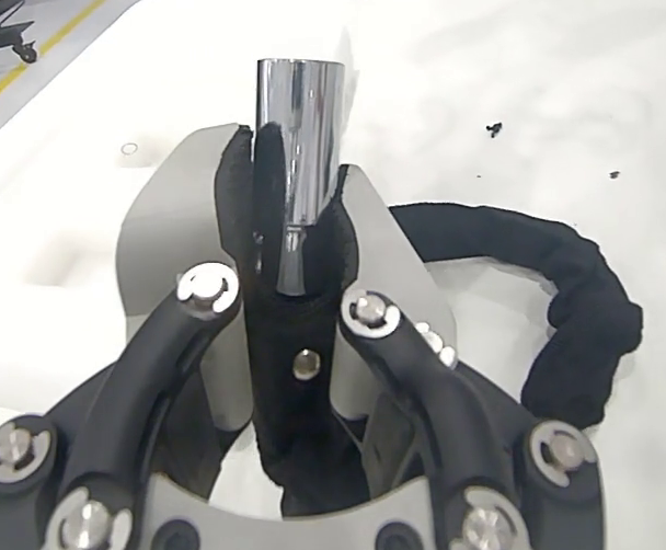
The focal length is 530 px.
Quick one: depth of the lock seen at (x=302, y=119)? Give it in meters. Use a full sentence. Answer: The camera is separated from the lock seen at (x=302, y=119) by 0.103 meters.
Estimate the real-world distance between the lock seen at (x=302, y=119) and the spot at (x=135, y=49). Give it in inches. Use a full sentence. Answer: The vector from the lock seen at (x=302, y=119) to the spot at (x=135, y=49) has a length of 18.8 inches.
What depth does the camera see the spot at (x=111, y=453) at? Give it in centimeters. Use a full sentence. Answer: The spot at (x=111, y=453) appears at a camera distance of 6.7 centimeters.
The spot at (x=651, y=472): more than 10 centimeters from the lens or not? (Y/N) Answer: Y.
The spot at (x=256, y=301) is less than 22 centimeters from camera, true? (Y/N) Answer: Y.
